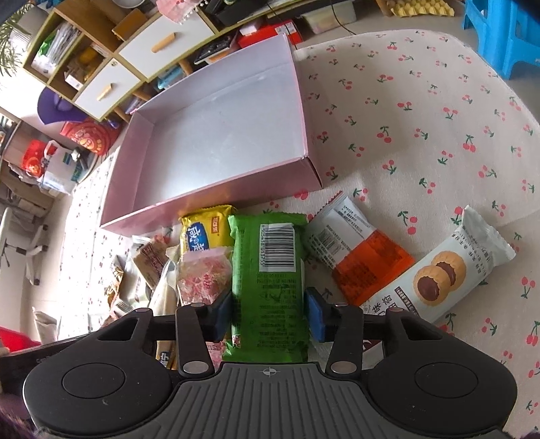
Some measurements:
- Can you tell me whether the cookie pack at (446, 270) or the pink box at (216, 199) is closer to the camera?
- The cookie pack.
- What's the camera depth reading for the green packet at (267, 270) (millimetres)?
- 144 millimetres.
- farther from camera: point (214, 232) or point (261, 290)?
- Point (214, 232).
- From this vantage point, how far off is point (338, 74) (millimetres)?
- 223 millimetres.
- Please identify which of point (414, 309) and point (152, 264) is nearest the camera.
- Point (414, 309).
